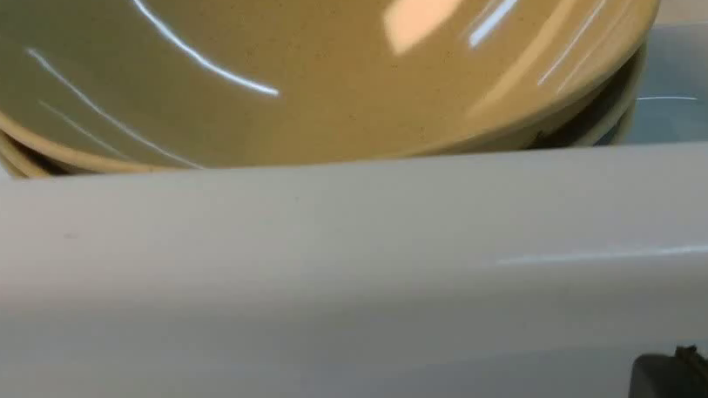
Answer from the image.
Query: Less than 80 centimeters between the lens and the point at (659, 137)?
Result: yep
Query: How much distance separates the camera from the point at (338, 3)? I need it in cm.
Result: 33.5 centimeters
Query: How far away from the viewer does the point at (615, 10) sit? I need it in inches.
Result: 10.0 inches
